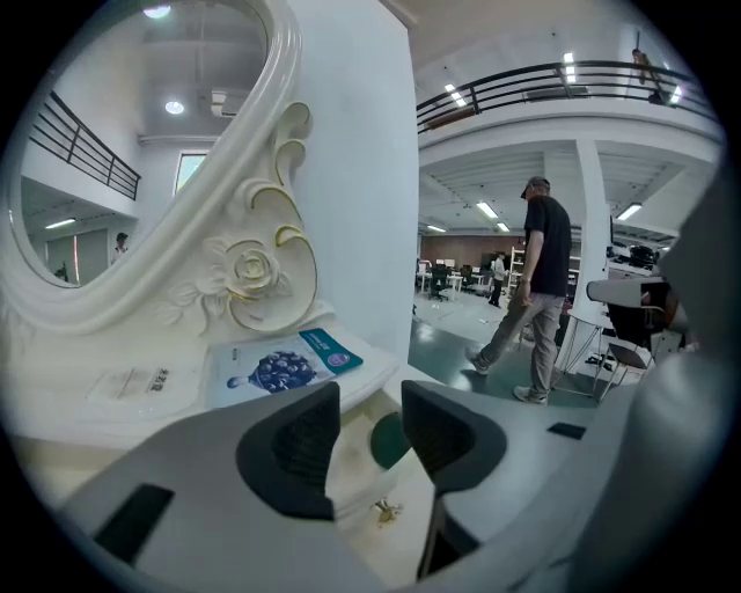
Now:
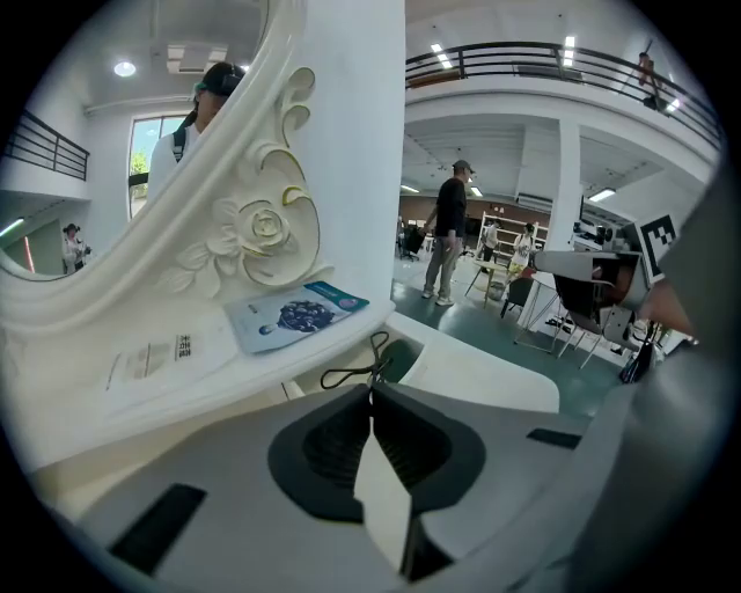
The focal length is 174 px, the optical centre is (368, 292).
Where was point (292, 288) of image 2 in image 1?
[284, 335]
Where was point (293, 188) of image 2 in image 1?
[287, 227]
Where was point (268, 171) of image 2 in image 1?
[259, 210]
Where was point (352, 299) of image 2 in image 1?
[345, 355]
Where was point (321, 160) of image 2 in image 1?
[327, 199]
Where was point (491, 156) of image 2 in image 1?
[514, 190]
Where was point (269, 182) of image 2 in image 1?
[261, 221]
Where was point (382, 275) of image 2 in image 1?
[397, 320]
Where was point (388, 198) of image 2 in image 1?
[404, 237]
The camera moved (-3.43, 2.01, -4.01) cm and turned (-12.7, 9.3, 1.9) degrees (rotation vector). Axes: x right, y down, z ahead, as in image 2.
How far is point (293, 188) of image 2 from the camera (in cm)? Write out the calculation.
Same point in image 1: (287, 227)
Lens distortion: too large to triangulate
Depth ≈ 19.8 cm
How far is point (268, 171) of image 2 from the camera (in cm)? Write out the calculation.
Same point in image 1: (259, 210)
Lens distortion: too large to triangulate
Depth ≈ 16.6 cm
